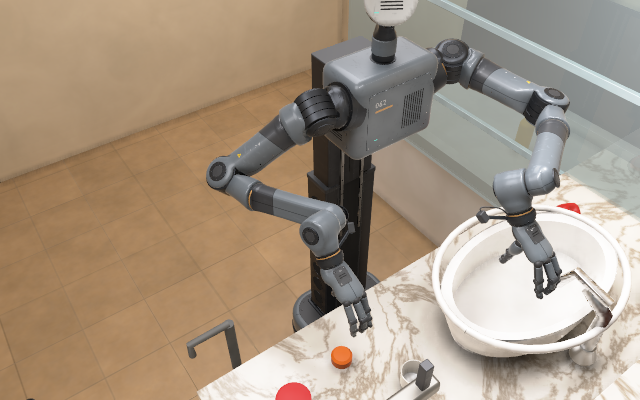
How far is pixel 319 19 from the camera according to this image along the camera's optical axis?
4.035 meters

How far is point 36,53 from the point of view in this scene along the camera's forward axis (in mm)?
3035

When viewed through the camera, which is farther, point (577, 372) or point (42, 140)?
point (42, 140)

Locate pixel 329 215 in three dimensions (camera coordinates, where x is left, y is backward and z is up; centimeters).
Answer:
(-2.1, -126.8, -3.5)

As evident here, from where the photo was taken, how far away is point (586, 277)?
134.9 centimetres

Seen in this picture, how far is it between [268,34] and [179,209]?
144.5cm

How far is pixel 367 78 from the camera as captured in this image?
1.394 m

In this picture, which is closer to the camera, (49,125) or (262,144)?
(262,144)

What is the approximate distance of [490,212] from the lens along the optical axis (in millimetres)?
1649

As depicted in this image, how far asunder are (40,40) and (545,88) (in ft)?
8.730

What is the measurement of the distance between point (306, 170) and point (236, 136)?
1.887 ft

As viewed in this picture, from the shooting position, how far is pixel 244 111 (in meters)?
3.849

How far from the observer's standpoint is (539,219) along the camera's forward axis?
164.8 centimetres

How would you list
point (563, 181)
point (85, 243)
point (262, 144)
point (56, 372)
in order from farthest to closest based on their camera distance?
1. point (85, 243)
2. point (56, 372)
3. point (563, 181)
4. point (262, 144)

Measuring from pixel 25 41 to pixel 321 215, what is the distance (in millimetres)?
2474

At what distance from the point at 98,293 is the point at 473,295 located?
1898 millimetres

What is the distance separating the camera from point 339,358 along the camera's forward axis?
1452 mm

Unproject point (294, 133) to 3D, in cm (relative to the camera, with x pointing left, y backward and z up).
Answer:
(6.3, -139.0, 16.5)

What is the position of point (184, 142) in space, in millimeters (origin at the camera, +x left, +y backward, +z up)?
(869, -3600, 369)

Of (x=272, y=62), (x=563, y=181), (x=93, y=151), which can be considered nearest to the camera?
(x=563, y=181)

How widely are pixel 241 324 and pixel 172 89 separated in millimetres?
1777

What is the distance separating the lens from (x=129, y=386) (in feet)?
7.779

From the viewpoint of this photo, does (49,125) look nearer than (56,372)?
No
